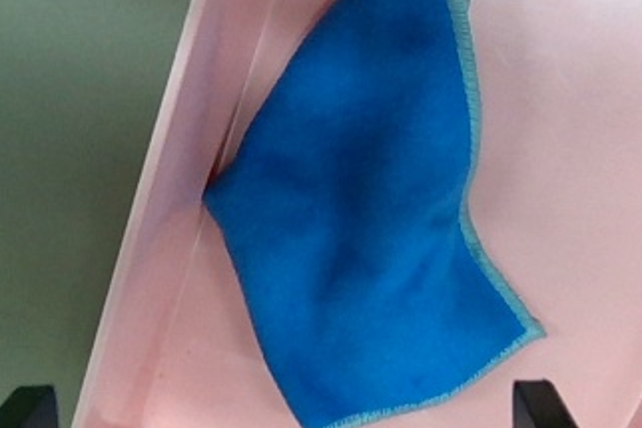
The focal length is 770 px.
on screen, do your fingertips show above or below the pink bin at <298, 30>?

Below.

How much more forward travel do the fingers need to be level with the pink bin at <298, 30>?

170mm.

